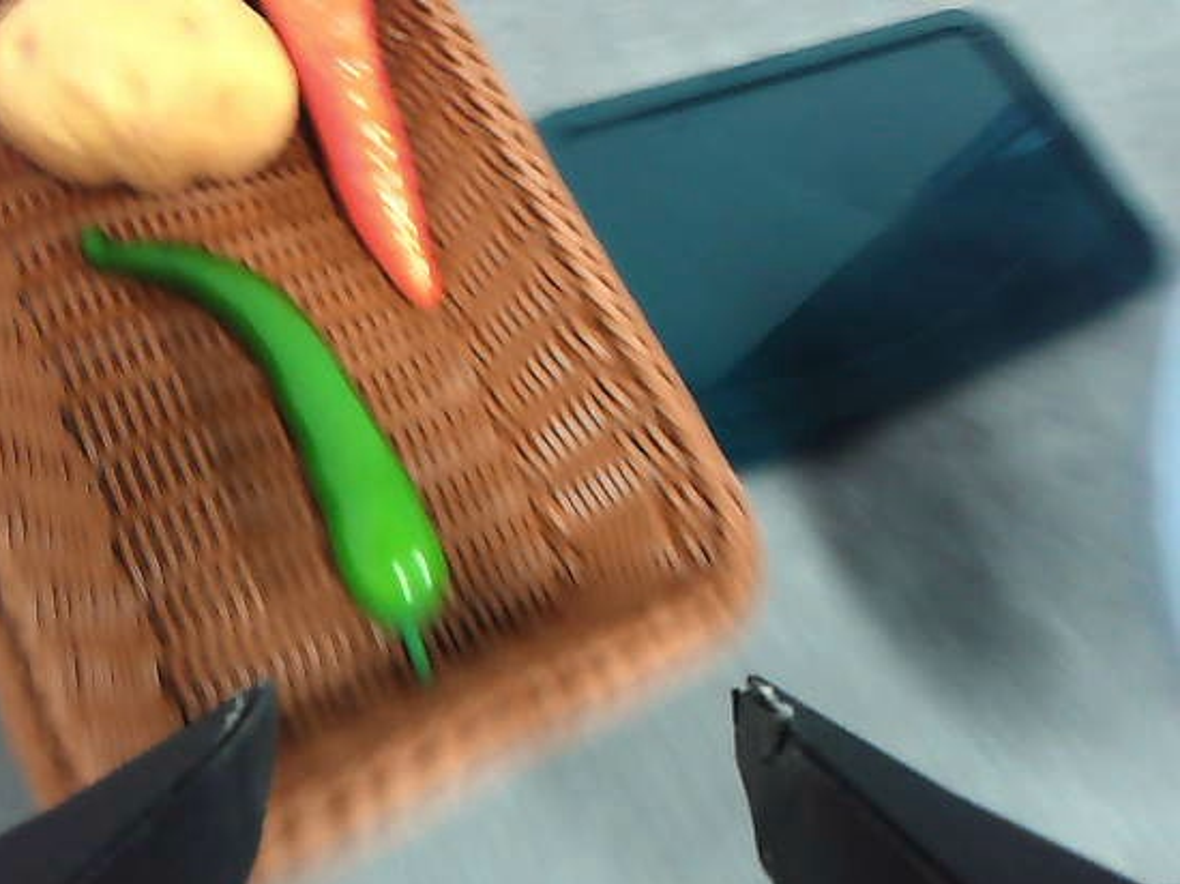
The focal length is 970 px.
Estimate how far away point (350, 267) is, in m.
0.342
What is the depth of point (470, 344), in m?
0.335
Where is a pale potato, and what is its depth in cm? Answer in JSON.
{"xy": [142, 89], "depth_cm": 28.8}
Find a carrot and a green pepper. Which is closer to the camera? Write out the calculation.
Carrot: at (363, 127), depth ≈ 31.9 cm
Green pepper: at (333, 438), depth ≈ 28.6 cm
Comparison: 28.6 < 31.9
Closer: green pepper
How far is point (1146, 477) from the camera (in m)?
0.395
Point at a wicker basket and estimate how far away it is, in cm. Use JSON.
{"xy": [644, 503], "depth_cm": 29.6}
